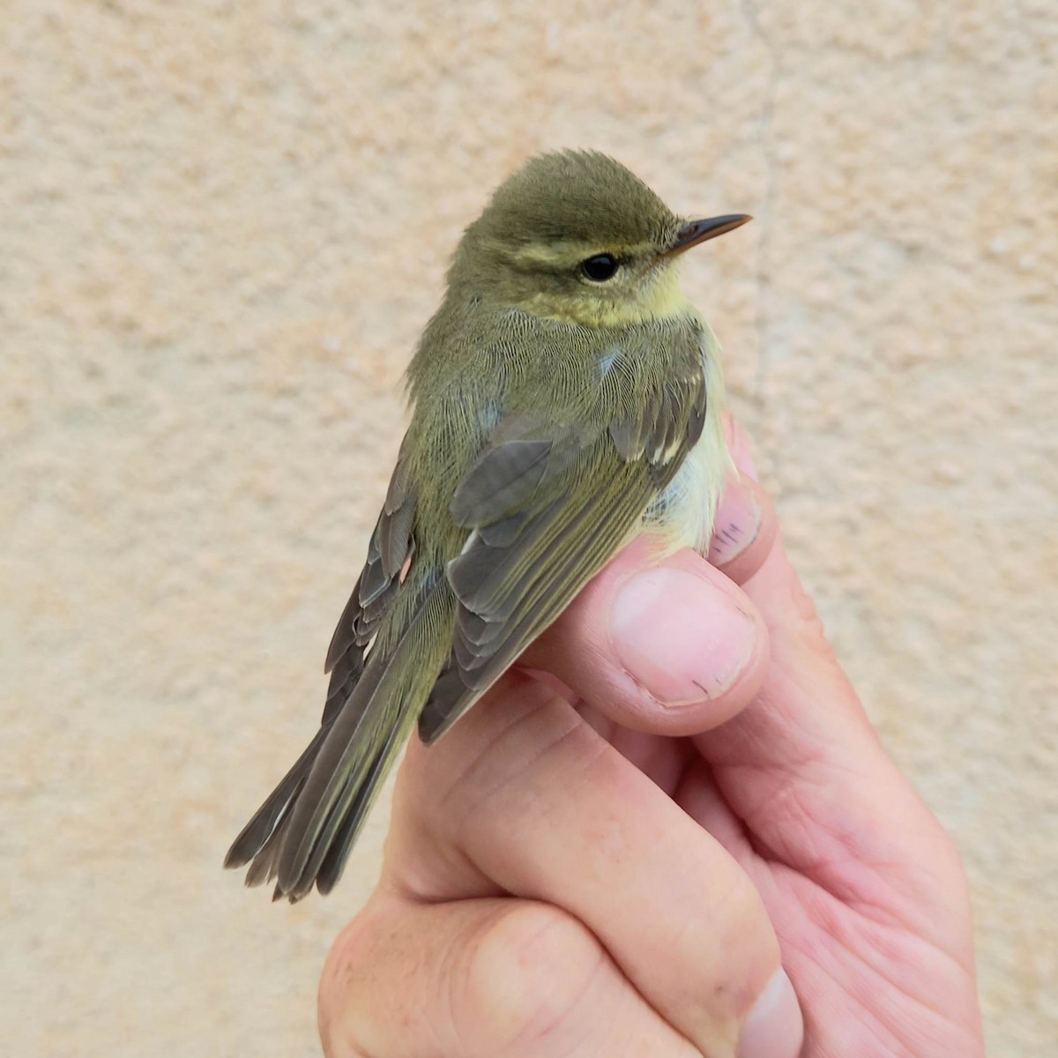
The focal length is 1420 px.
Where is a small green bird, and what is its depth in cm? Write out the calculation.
Position in the image: (510, 480)
Endpoints: (287, 897), (658, 199)
Apparent size = √((658 - 287)² + (897 - 199)²) = 790 px
Physical size ≈ 9.4 cm
Distance from the camera = focal length × physical size / apparent size = 1420 × 9.4 / 790 = 16.9 cm
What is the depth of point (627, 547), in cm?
16.6
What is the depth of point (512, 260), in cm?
18.2
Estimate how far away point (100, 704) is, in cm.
22.9
